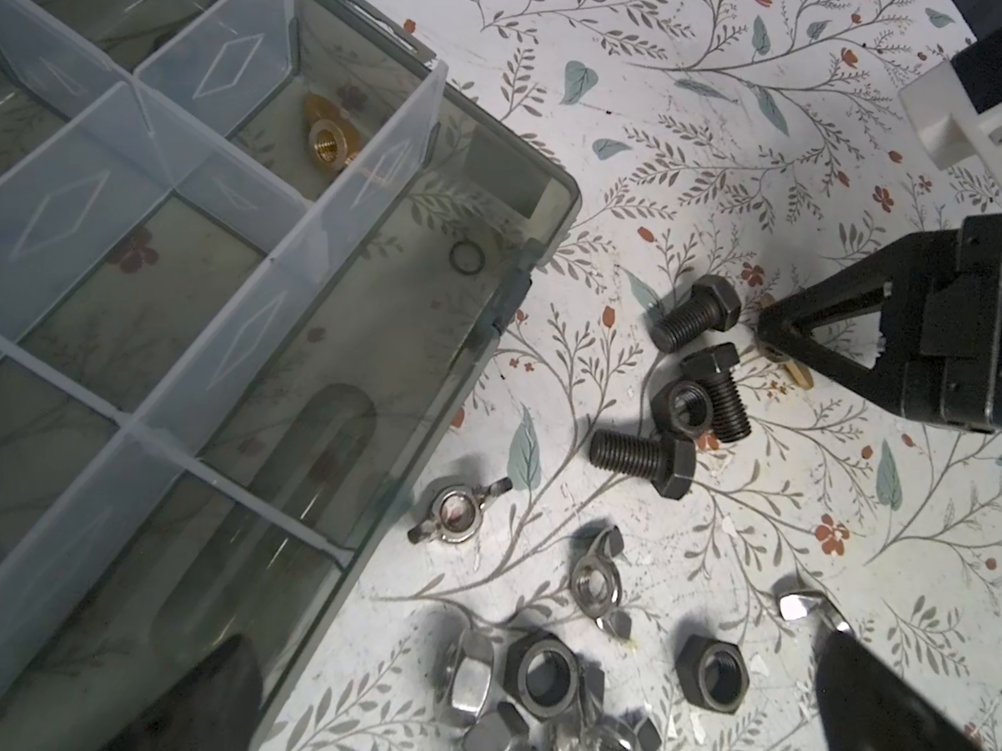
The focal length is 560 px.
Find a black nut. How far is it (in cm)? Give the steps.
Location: (712, 669)
Opposite edges: (676, 664), (748, 684)
Apparent size = sqrt((748 - 676)^2 + (684 - 664)^2) = 75 px
True size: about 2.8 cm
Depth = focal length * true size / apparent size = 560 * 2.8 / 75 = 20.9 cm
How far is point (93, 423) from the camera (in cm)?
18.1
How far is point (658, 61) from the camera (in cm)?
32.0
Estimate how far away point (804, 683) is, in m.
0.236
